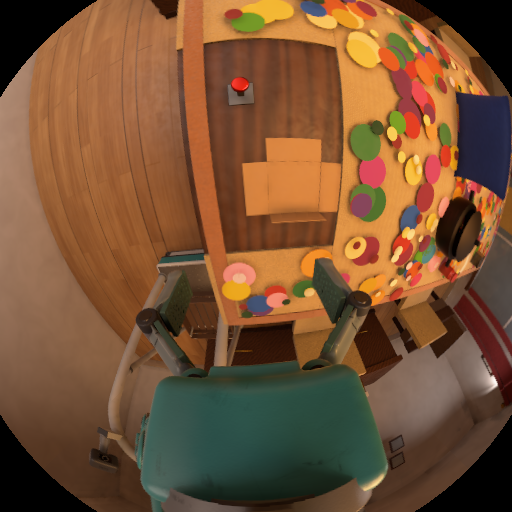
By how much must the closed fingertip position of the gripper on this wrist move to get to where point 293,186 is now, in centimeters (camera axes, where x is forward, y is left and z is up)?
(30.2, -10.0, 19.5)

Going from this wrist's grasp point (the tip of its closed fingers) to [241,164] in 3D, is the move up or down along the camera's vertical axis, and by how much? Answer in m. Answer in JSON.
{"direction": "up", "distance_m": 0.239}

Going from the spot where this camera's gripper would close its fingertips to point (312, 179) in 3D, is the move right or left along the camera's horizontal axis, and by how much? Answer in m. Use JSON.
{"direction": "right", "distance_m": 0.151}

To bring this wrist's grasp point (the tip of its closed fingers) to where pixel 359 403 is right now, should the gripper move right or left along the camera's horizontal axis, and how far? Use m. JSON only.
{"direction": "right", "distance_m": 0.034}

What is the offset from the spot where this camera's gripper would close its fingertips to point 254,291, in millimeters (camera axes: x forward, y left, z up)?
(484, 1, -107)

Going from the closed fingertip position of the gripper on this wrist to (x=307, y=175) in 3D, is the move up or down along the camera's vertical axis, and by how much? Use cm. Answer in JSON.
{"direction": "up", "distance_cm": 22.2}

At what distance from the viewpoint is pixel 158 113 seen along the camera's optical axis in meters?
0.821

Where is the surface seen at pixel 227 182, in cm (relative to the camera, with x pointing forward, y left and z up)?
(42.7, 7.2, 18.5)

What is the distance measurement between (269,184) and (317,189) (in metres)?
0.130

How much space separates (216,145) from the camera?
0.372 meters

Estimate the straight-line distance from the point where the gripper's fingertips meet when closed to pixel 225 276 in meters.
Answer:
0.439

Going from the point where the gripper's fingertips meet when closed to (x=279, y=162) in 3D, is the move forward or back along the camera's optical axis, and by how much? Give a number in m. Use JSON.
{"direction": "forward", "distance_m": 0.266}

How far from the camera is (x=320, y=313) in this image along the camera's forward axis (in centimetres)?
70.8

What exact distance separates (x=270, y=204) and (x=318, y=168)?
16.1 cm

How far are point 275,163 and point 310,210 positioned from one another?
0.161 m

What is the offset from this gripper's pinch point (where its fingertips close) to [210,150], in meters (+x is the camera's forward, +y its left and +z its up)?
(0.228, 0.102, 0.261)

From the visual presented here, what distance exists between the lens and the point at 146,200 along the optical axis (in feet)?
3.806

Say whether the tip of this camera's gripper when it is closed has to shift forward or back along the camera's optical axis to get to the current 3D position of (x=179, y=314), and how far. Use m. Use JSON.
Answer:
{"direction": "back", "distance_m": 0.027}

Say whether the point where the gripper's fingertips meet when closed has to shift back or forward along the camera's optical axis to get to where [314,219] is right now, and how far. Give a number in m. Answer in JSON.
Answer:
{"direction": "forward", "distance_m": 0.295}

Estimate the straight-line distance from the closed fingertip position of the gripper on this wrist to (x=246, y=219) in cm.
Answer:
36.9
